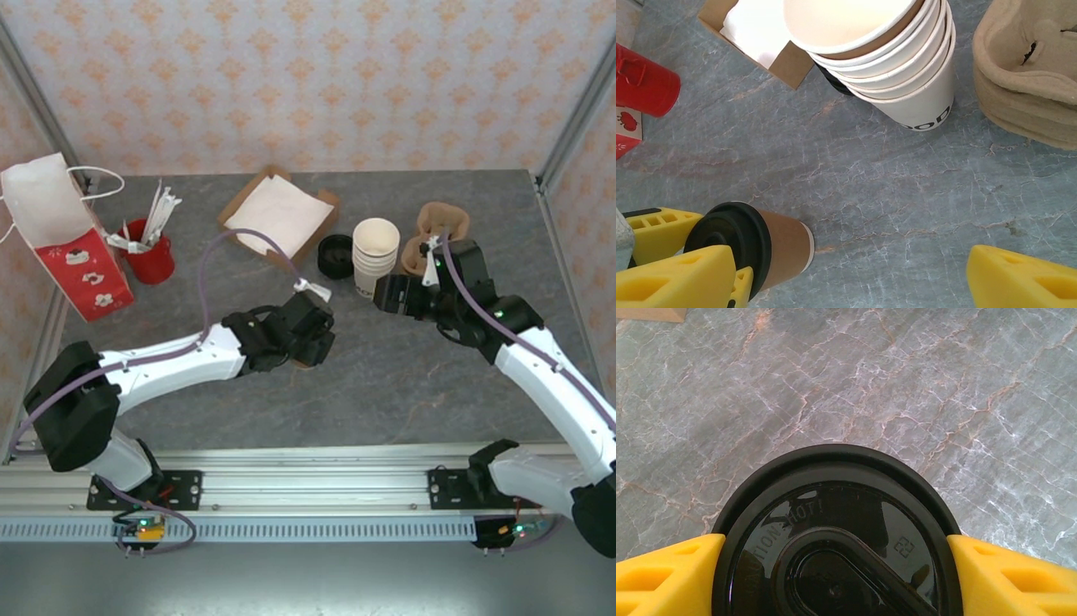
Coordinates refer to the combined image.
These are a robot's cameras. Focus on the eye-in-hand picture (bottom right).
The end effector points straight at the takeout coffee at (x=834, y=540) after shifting 0 mm to the right and 10 mm up.
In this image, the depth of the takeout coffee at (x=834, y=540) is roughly 84 mm.
